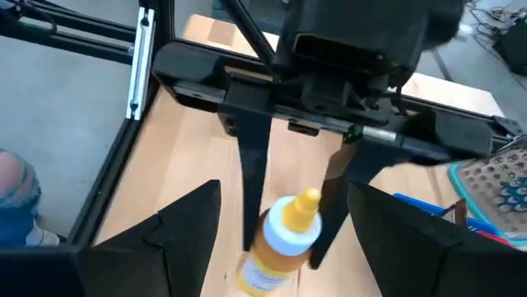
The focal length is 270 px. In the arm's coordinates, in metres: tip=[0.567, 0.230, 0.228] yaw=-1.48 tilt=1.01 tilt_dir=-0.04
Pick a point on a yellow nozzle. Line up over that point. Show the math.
Yellow nozzle: at (300, 209)
Going straight down, the gripper lands at: (267, 226)
Error right in the image ≈ 0.012 m
Error up in the image ≈ 0.004 m
Image right, in the arm's axes = (cos(yaw), sin(yaw)) = (cos(-1.48), sin(-1.48)) = (0.091, -0.996)
Image up, in the arm's axes = (-sin(yaw), cos(yaw)) = (0.996, 0.091)
Move = error right * image right + error up * image up = 0.012 * (0.091, -0.996) + 0.004 * (0.996, 0.091) = (0.005, -0.012) m
Target = tip + move = (0.567, 0.230) + (0.005, -0.012) = (0.572, 0.218) m
Length of the move = sqrt(0.005^2 + (-0.012)^2) = 0.013 m
Lined up to begin with (within 0.02 m)? 0.013 < 0.02, so yes
